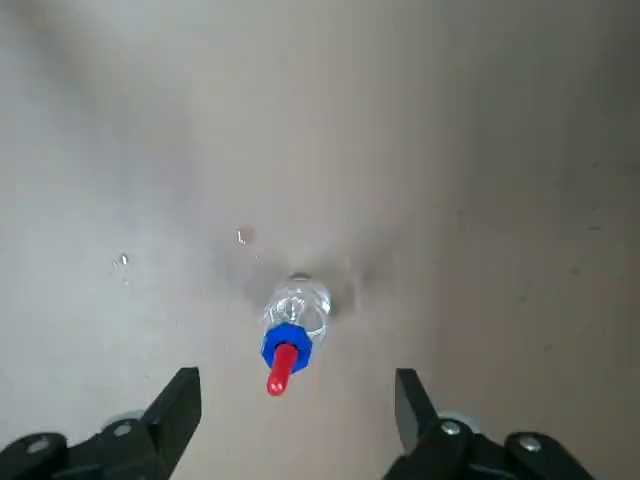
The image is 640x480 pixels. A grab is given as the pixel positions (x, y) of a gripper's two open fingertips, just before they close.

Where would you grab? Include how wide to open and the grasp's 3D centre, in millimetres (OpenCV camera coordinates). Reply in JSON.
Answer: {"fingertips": [[234, 342], [327, 363]], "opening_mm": 67, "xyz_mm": [-28, 77, 269]}

